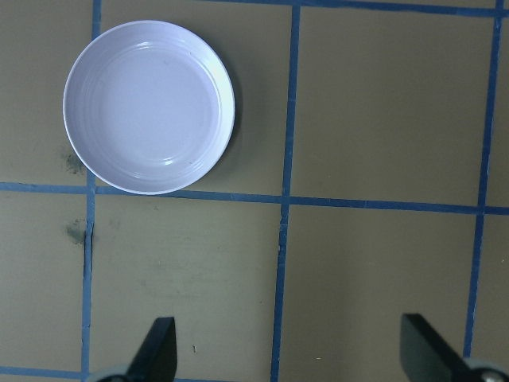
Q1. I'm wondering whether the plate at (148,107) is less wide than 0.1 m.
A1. nope

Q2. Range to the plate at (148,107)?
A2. about 17.5 in

